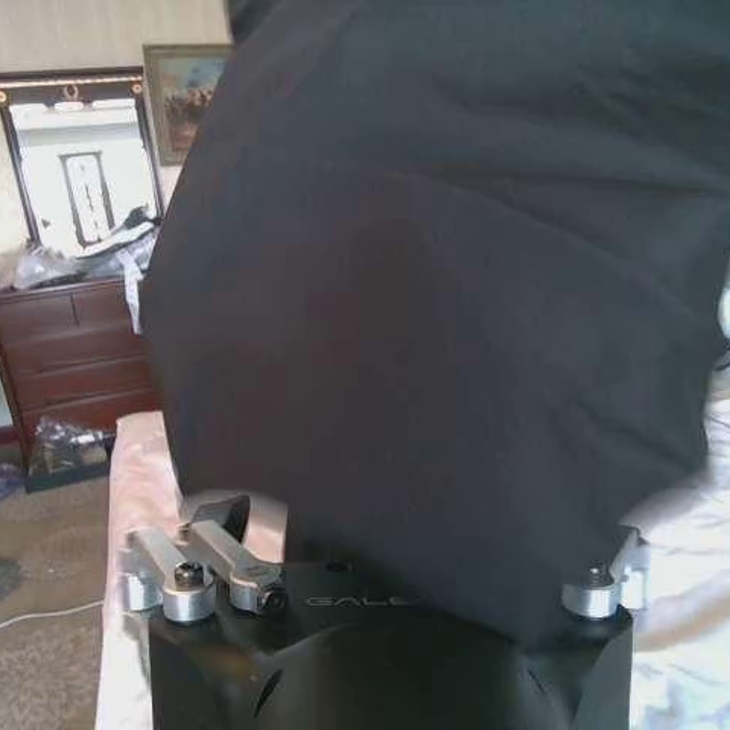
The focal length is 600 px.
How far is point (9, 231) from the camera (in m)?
3.138
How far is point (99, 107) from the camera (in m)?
3.104
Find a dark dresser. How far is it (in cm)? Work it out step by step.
Position in the image: (69, 350)
Edges: (52, 287), (89, 427)
Span in the image = √((89 − 52)² + (427 − 287)²) = 145 px
True span ≈ 71.7 cm
Depth = focal length × true span / span in the image = 600 × 71.7 / 145 = 296.7 cm
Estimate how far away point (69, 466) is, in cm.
281.1
